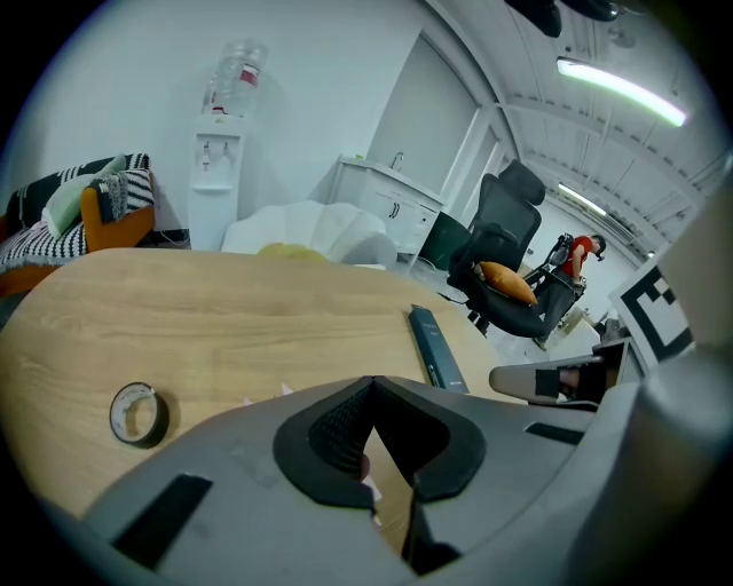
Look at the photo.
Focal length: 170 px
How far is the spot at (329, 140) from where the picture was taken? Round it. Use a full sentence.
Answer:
Measured from the camera, the spot at (329, 140) is 103 cm away.
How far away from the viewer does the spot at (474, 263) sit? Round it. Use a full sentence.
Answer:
The range from the camera to the spot at (474, 263) is 90 cm.
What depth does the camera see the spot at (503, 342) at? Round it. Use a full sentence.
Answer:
Relative to the camera, the spot at (503, 342) sits at a depth of 125 cm.
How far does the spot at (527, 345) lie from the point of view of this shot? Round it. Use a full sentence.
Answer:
The z-distance from the camera to the spot at (527, 345) is 139 cm.
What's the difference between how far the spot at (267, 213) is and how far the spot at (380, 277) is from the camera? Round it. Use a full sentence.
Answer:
The depth gap between the spot at (380, 277) and the farther spot at (267, 213) is 45 cm.
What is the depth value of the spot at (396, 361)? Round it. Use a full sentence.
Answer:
As far as I can tell, the spot at (396, 361) is 22 cm from the camera.
